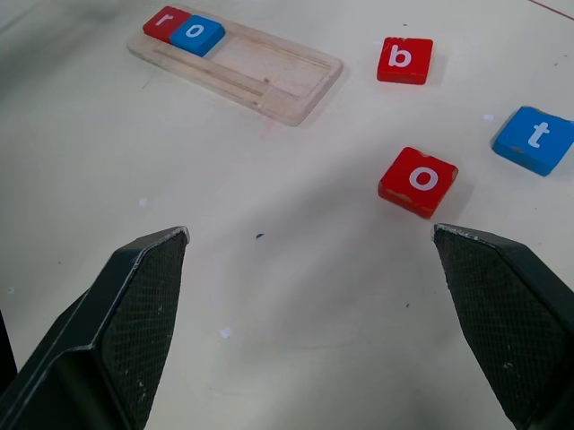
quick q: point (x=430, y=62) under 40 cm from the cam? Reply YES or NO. YES
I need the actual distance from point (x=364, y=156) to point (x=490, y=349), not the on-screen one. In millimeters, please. Roughly 143 mm.
